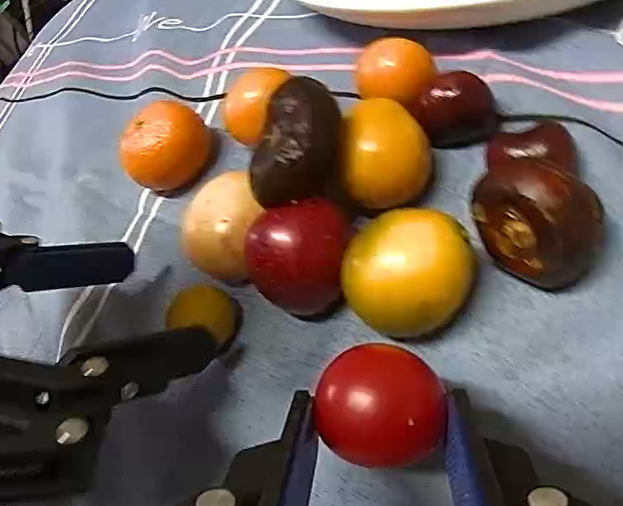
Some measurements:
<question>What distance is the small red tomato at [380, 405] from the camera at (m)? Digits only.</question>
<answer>0.107</answer>
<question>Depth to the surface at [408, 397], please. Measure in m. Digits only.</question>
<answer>0.107</answer>
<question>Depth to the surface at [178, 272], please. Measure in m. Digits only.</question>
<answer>0.227</answer>
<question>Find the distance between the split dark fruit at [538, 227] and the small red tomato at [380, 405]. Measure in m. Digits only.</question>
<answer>0.070</answer>
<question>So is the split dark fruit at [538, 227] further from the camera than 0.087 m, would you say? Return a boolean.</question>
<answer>true</answer>
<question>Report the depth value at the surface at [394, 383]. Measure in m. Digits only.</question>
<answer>0.109</answer>
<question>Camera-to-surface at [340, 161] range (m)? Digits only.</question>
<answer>0.179</answer>
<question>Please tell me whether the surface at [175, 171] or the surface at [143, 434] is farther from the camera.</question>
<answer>surface at [175, 171]</answer>
